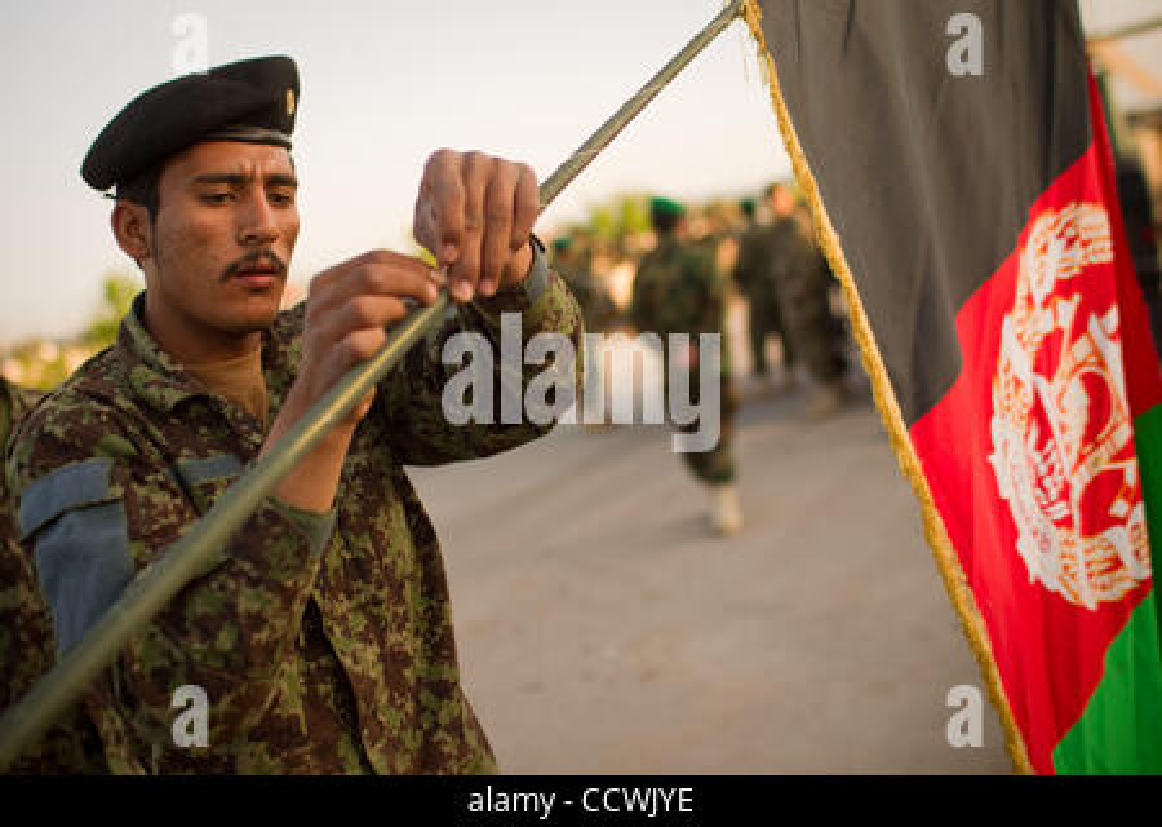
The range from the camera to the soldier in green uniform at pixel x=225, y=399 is 48.1 inches.
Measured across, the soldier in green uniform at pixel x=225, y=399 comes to 22.4 inches.
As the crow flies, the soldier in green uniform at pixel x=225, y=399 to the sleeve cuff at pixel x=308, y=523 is 10.7 inches.
